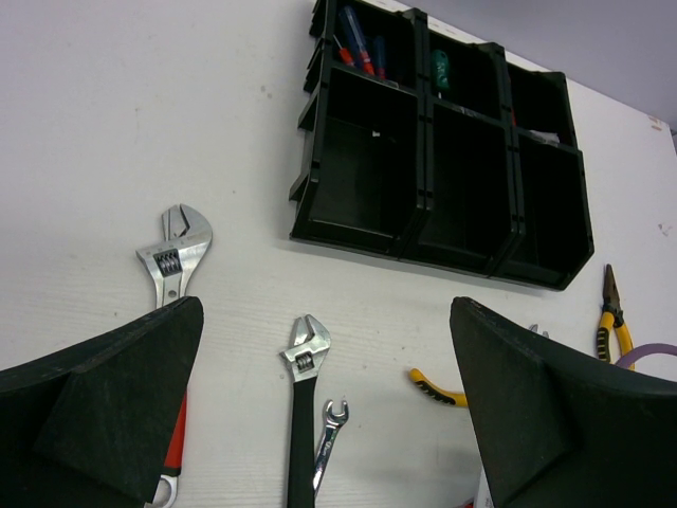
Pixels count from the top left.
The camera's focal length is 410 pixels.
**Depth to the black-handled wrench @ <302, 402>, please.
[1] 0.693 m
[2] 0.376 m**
[2] 0.376 m

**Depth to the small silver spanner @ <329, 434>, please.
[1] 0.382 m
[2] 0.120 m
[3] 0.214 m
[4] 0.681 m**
[1] 0.382 m

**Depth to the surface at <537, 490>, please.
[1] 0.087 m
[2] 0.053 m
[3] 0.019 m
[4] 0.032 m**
[1] 0.087 m

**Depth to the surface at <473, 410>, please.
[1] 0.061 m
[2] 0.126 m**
[2] 0.126 m

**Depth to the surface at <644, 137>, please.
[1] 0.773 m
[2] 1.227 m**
[1] 0.773 m

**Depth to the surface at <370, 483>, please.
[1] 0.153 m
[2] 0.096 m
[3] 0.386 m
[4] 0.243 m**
[3] 0.386 m

